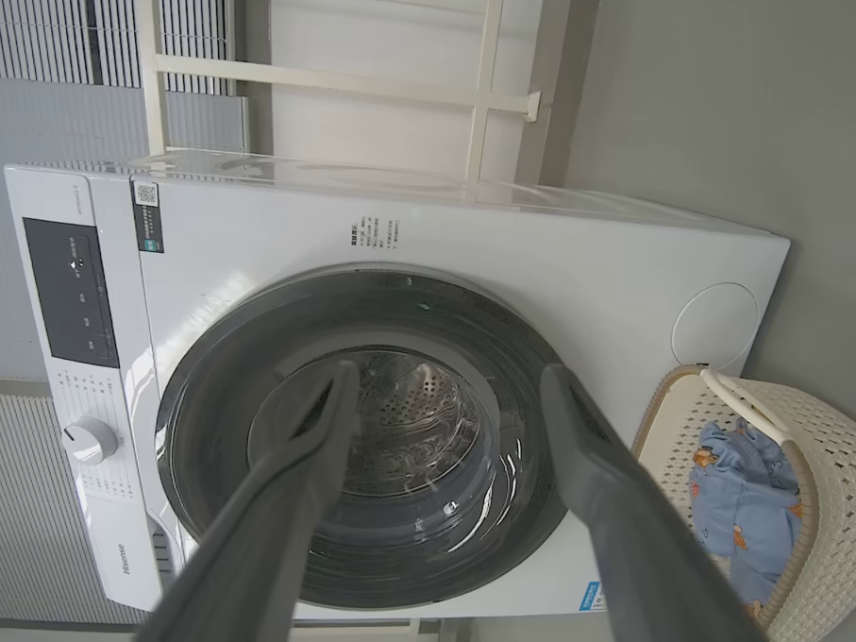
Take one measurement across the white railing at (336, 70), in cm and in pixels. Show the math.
Real size ≈ 74.0 cm
Opposite edges: (141, 70), (494, 70)
Apparent size = 494 - 141 = 353 px
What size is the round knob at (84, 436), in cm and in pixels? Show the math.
Real size ≈ 5.2 cm
Opposite edges: (71, 423), (106, 457)
Apparent size = sqrt((106 - 71)^2 + (457 - 423)^2) = 49 px
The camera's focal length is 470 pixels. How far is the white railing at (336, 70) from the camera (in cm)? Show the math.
Distance = focal length * real size / apparent size = 470 * 74.0 / 353 = 98.5 cm
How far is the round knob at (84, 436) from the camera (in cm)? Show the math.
Distance = focal length * real size / apparent size = 470 * 5.2 / 49 = 49.9 cm
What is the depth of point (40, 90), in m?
1.004
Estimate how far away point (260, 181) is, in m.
0.443
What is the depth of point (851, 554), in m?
0.347
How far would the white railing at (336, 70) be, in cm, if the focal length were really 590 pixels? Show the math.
Distance = focal length * real size / apparent size = 590 * 74.0 / 353 = 123.7 cm
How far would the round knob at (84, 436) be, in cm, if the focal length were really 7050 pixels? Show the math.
Distance = focal length * real size / apparent size = 7050 * 5.2 / 49 = 748.2 cm
